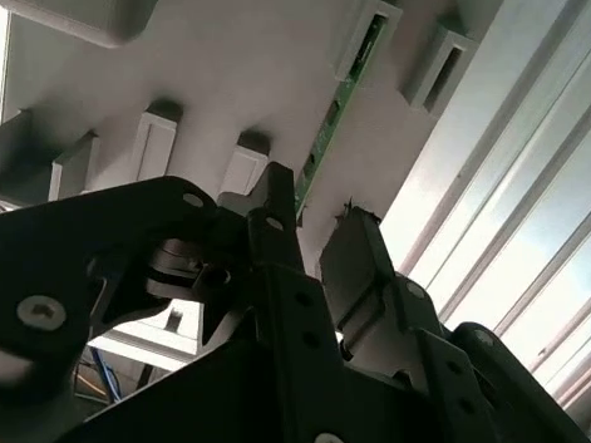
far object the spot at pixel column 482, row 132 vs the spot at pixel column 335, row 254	the spot at pixel column 482, row 132
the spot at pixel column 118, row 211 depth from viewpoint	9.7 centimetres
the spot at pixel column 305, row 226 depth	27.8 centimetres
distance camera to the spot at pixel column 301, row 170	26.2 centimetres
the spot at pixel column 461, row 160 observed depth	26.6 centimetres
